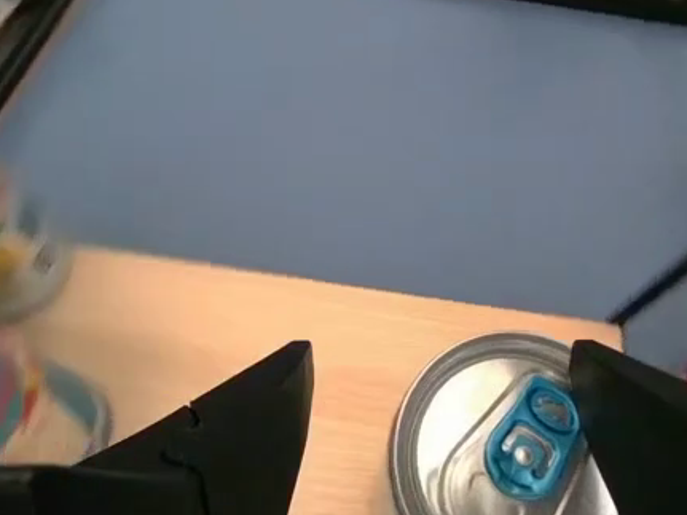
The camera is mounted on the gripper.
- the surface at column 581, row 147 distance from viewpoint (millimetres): 341
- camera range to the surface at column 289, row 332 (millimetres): 251
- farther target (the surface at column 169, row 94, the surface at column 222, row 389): surface at column 169, row 94
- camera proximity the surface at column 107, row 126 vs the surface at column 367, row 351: surface at column 367, row 351
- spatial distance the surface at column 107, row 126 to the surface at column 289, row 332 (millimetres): 198
